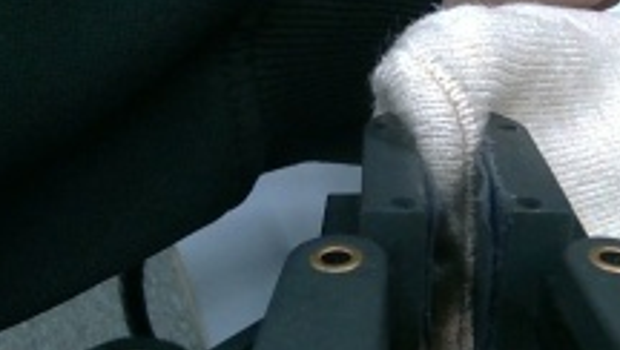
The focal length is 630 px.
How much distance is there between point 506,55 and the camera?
0.395 feet

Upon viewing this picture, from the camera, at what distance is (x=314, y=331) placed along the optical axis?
63 mm

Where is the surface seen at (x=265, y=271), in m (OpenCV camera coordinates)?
(-0.015, 0.035, 0.235)

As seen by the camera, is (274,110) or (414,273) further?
(274,110)

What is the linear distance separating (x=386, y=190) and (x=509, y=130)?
31 mm

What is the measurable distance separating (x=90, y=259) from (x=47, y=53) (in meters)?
0.047

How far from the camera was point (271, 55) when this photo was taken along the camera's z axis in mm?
149

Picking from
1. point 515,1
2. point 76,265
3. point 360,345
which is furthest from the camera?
point 515,1

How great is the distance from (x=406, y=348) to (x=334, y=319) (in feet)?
0.075

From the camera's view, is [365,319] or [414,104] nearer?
[365,319]

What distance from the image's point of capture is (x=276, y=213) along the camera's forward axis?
0.254 meters

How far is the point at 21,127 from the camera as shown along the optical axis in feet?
0.401

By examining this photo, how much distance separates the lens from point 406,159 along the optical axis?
0.305 feet

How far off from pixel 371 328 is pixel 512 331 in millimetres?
29

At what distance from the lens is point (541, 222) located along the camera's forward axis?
7.6cm

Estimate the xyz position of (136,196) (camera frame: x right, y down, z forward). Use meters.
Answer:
(-0.038, 0.005, 0.145)

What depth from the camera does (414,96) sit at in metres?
0.102

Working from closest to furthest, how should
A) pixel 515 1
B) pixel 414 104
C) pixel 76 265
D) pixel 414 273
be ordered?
pixel 414 273 < pixel 414 104 < pixel 76 265 < pixel 515 1

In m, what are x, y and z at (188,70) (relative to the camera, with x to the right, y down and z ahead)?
(-0.026, -0.023, 0.142)

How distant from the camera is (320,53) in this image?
0.154 metres

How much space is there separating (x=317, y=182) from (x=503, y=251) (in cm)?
18.6

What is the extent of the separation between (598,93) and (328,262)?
0.114m
